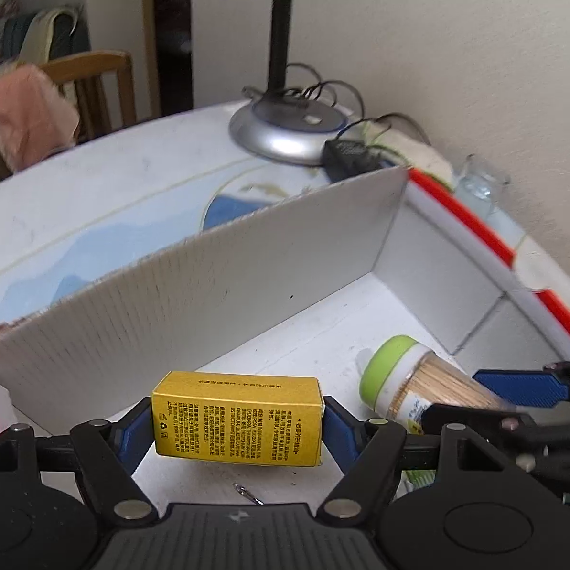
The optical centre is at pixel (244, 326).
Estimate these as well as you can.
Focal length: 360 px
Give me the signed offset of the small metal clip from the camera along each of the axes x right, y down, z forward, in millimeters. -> [6, 103, 191]
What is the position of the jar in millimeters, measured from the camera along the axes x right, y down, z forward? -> [86, 31, 152]
